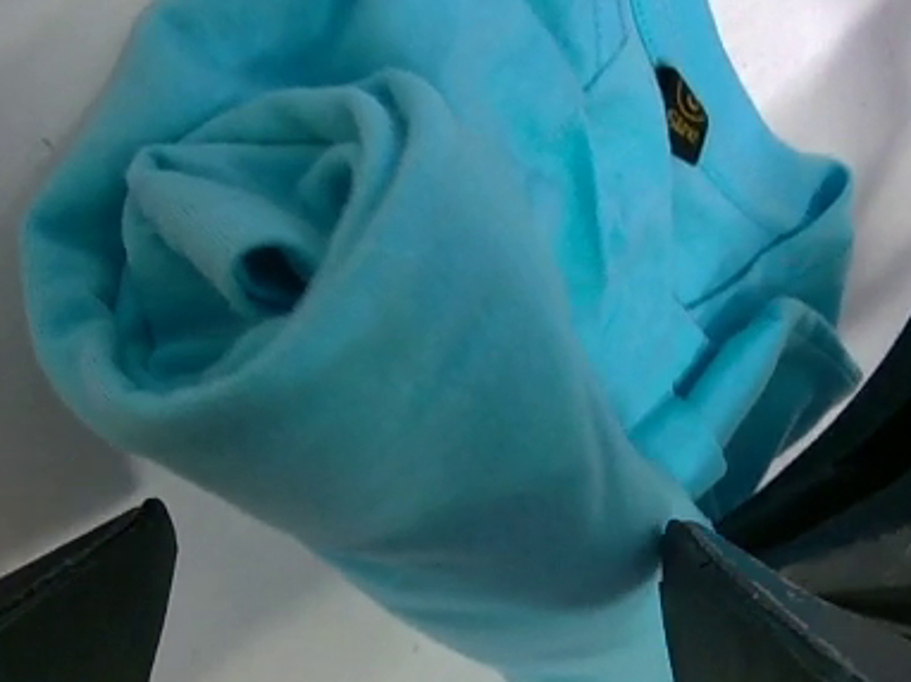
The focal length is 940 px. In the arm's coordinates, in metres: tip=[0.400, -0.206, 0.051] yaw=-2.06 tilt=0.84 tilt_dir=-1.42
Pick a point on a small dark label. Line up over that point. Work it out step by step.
Small dark label: at (685, 115)
Where the gripper would land: (414, 536)
Offset right in the picture ≈ 0.102 m
Offset up in the picture ≈ 0.057 m
Picture right, in the arm's axes = (cos(yaw), sin(yaw)) = (cos(-2.06), sin(-2.06)) = (-0.470, -0.883)
Picture up, in the arm's axes = (-sin(yaw), cos(yaw)) = (0.883, -0.470)
Move = offset right · picture right + offset up · picture up = 0.102 · (-0.470, -0.883) + 0.057 · (0.883, -0.470) = (0.002, -0.117) m
Goal = tip + move = (0.400, -0.206) + (0.002, -0.117) = (0.402, -0.323) m
Length of the move = √(0.002² + (-0.117)²) = 0.117 m
Lined up before the move (within 0.02 m)? 0.117 ≥ 0.02, so no
